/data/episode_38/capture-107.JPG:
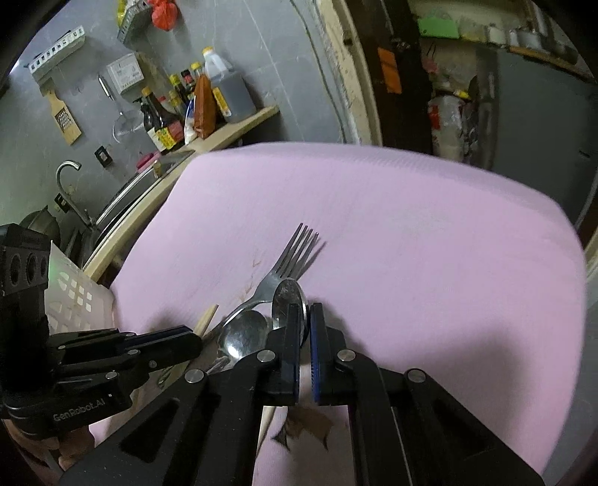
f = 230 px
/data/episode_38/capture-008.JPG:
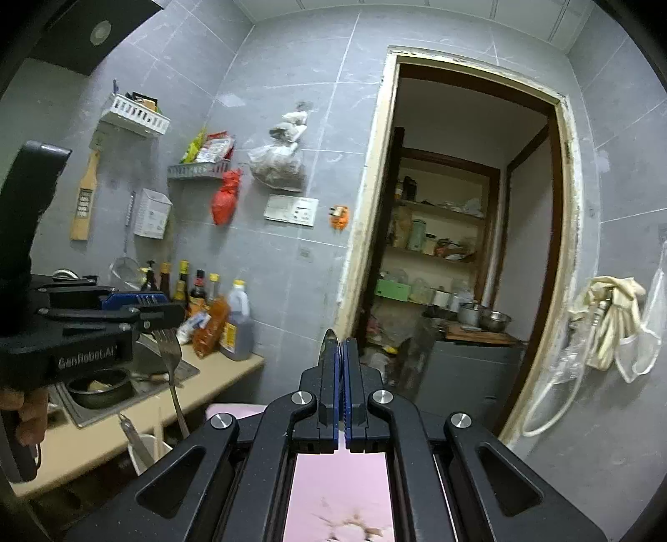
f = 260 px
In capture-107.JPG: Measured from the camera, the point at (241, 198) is 22.7 centimetres away.
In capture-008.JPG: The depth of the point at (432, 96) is 149.3 centimetres.
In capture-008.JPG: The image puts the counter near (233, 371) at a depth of 69.3 centimetres.
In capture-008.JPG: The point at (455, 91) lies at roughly 125.6 centimetres from the camera.
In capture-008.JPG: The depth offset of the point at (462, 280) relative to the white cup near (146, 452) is 166.5 centimetres.
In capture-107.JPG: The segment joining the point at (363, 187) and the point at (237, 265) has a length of 12.5 centimetres.
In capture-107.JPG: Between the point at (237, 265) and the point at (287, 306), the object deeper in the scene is the point at (237, 265).
